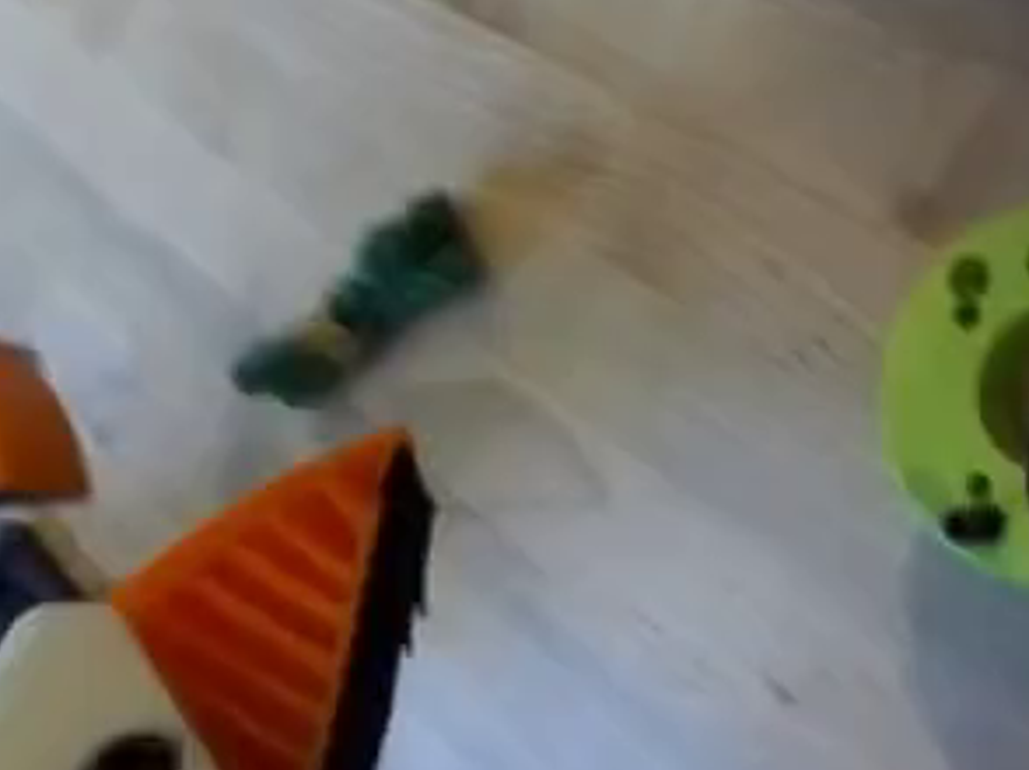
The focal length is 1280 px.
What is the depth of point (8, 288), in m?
0.615
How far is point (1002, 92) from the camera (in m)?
0.327
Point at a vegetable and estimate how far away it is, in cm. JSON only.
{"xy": [369, 299], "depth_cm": 42.5}
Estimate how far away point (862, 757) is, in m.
0.325
